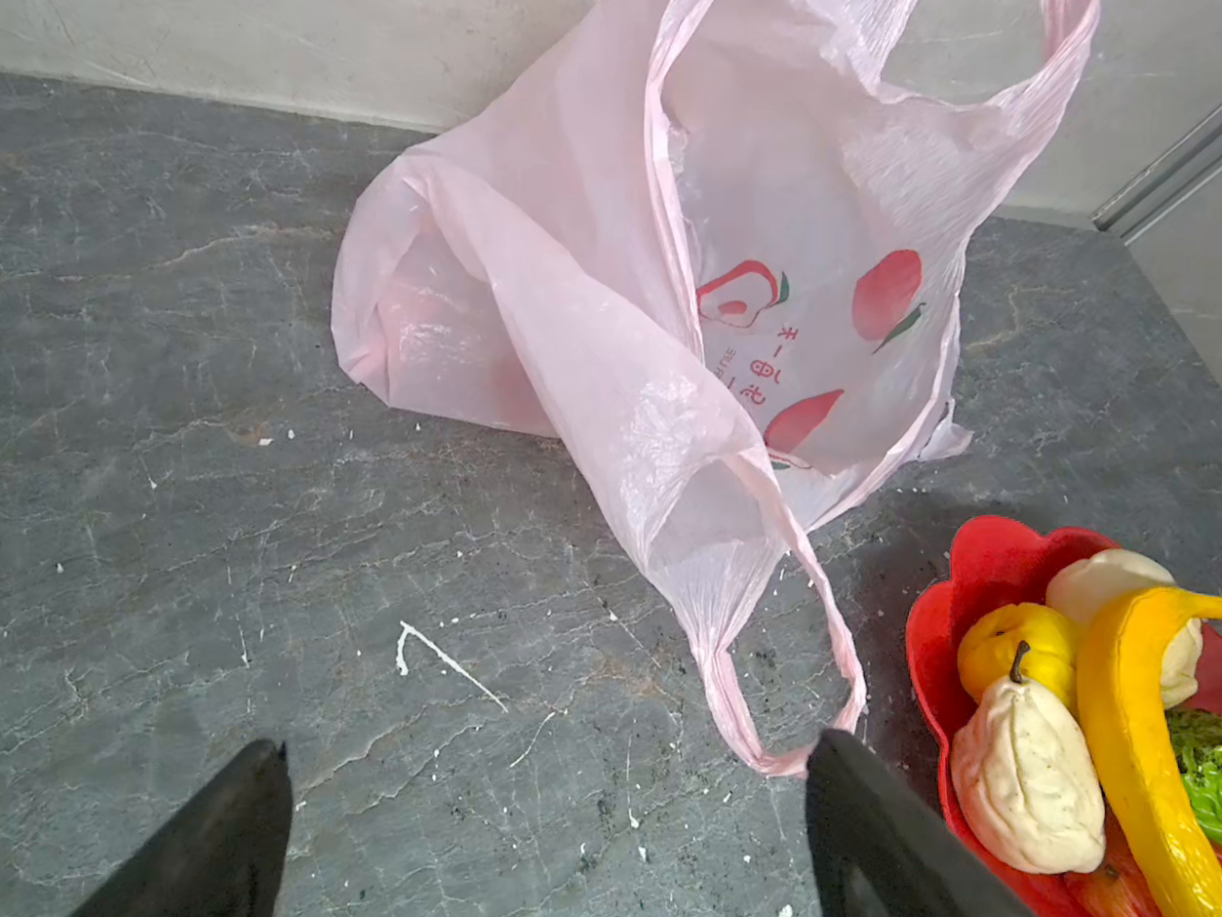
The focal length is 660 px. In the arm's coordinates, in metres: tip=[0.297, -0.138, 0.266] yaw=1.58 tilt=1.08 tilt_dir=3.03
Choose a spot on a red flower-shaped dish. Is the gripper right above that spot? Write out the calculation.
Red flower-shaped dish: pixel (1004, 565)
Where the gripper would land: (424, 857)
Gap right in the image ≈ 0.336 m
Gap up in the image ≈ 0.138 m
Image right, in the arm's axes = (cos(yaw), sin(yaw)) = (cos(1.58), sin(1.58)) = (-0.009, 1.000)
Image up, in the arm's axes = (-sin(yaw), cos(yaw)) = (-1.000, -0.009)
Move = gap right × image right + gap up × image up = 0.336 × (-0.009, 1.000) + 0.138 × (-1.000, -0.009) = (-0.141, 0.335) m
Goal = tip + move = (0.297, -0.138) + (-0.141, 0.335) = (0.156, 0.197) m
Distance to move = √((-0.141)² + 0.335²) = 0.363 m
Lined up (within 0.02 m)? 0.363 ≥ 0.02, so no
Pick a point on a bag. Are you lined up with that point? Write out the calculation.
Bag: pixel (652, 272)
Where the gripper would land: (424, 857)
Gap right in the image ≈ 0.083 m
Gap up in the image ≈ 0.227 m
Image right, in the arm's axes = (cos(yaw), sin(yaw)) = (cos(1.58), sin(1.58)) = (-0.009, 1.000)
Image up, in the arm's axes = (-sin(yaw), cos(yaw)) = (-1.000, -0.009)
Move = gap right × image right + gap up × image up = 0.083 × (-0.009, 1.000) + 0.227 × (-1.000, -0.009) = (-0.228, 0.081) m
Goal = tip + move = (0.297, -0.138) + (-0.228, 0.081) = (0.069, -0.057) m
Distance to move = √((-0.228)² + 0.081²) = 0.242 m
Lined up (within 0.02 m)? 0.242 ≥ 0.02, so no
